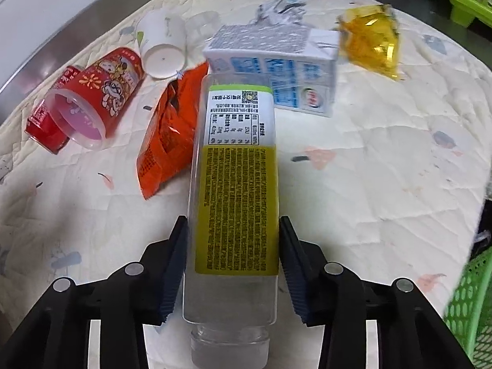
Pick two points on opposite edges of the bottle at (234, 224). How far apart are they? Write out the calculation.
True size ≈ 3.9 cm
Edges: (189, 222), (278, 226)
Size in pixels = √((278 - 189)² + (226 - 222)²) = 89 px
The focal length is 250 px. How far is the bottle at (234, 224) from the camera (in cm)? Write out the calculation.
Depth = focal length × true size / size in pixels = 250 × 3.9 / 89 = 11.0 cm
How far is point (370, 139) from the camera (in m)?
0.182
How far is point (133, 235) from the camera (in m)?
0.192
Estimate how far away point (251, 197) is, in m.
0.109
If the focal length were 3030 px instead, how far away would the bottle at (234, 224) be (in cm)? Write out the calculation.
Depth = focal length × true size / size in pixels = 3030 × 3.9 / 89 = 132.8 cm
